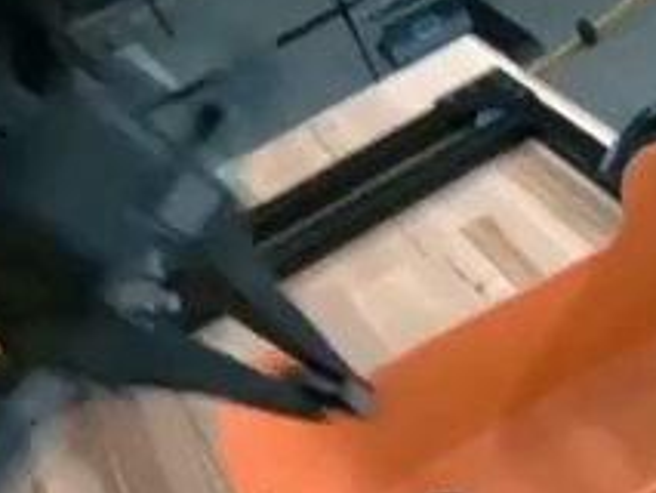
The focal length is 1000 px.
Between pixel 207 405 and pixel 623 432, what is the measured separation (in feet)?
0.916

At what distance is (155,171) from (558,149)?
1.517 ft

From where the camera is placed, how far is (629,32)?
2.545m

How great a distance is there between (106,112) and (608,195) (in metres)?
0.439

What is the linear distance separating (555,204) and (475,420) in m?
0.206

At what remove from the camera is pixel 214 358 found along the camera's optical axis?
34.8 cm

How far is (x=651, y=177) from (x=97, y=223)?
0.308 m

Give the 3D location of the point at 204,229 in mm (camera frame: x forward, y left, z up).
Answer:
(338, 37, 5)

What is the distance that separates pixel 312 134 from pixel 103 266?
578 millimetres

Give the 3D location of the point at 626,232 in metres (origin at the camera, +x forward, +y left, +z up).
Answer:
(0.520, -0.159, 0.009)

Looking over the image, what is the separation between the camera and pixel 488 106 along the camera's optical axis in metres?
0.779

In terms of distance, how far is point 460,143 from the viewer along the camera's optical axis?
29.89 inches

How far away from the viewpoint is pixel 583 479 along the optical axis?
0.498 m

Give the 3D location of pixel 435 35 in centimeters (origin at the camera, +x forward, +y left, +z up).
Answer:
(285.8, -30.9, 58.4)

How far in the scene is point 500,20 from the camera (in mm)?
2796

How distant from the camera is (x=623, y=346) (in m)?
0.547

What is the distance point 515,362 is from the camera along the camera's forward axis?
0.531 meters

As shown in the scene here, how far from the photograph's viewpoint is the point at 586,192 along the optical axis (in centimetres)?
67.9
